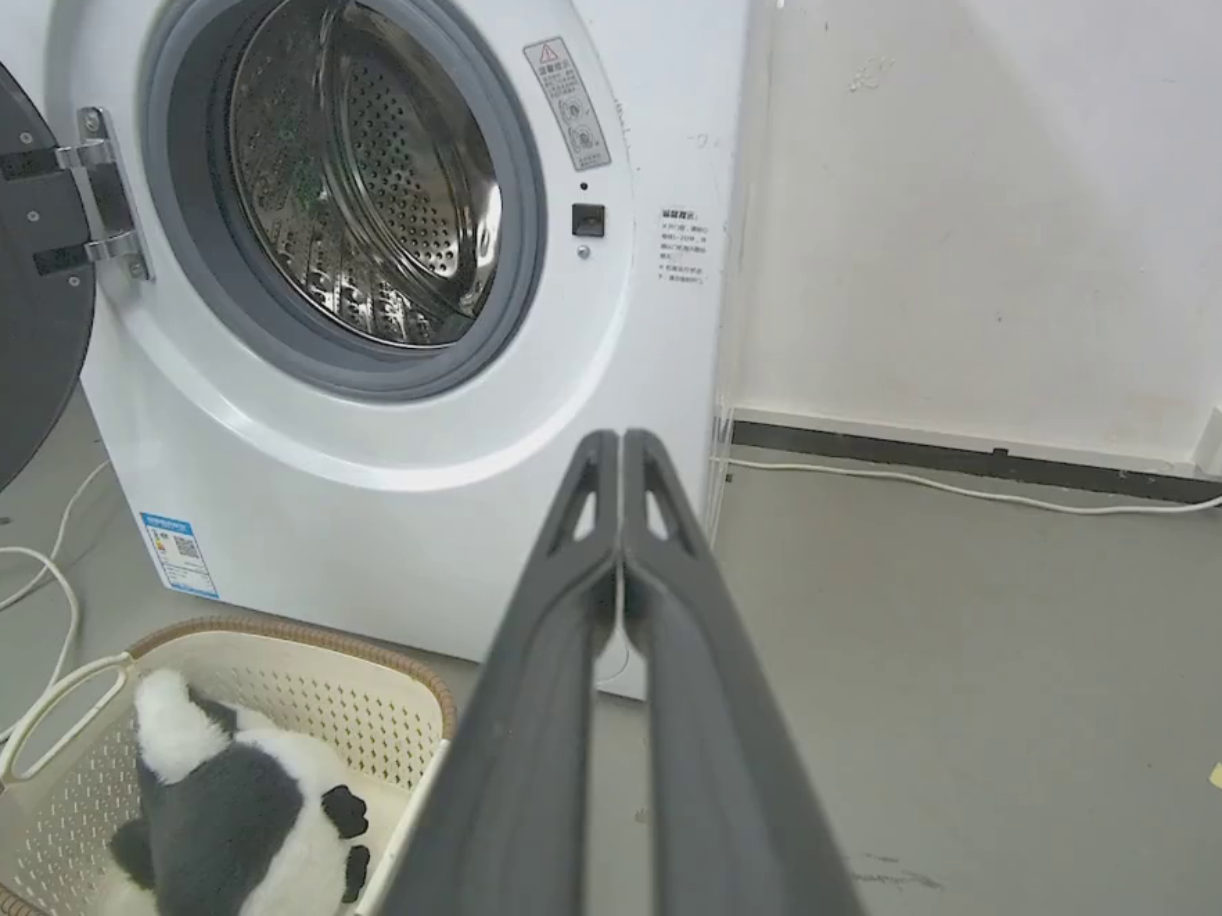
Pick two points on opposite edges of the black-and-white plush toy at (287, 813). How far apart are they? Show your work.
Real span ≈ 17.6 cm
Endpoints: (140, 788), (368, 828)
Span in the image = √((368 - 140)² + (828 - 788)²) = 231 px
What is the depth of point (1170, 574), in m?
0.847
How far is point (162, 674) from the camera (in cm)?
53.2
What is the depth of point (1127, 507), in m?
0.959
